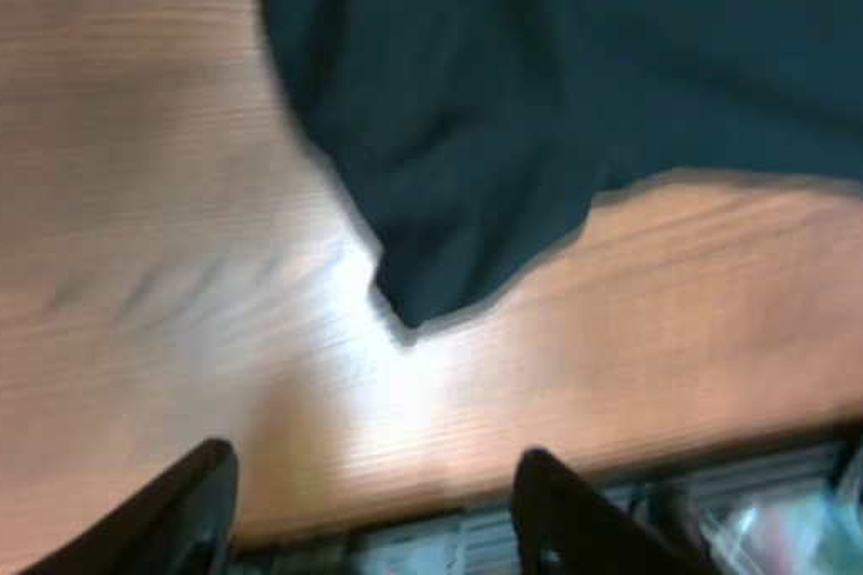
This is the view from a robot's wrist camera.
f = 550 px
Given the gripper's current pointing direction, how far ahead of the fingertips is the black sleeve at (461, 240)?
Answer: about 20.6 centimetres
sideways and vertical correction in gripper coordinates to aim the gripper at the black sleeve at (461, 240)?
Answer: 4.5 centimetres right, 4.2 centimetres down
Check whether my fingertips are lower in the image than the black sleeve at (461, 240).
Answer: yes
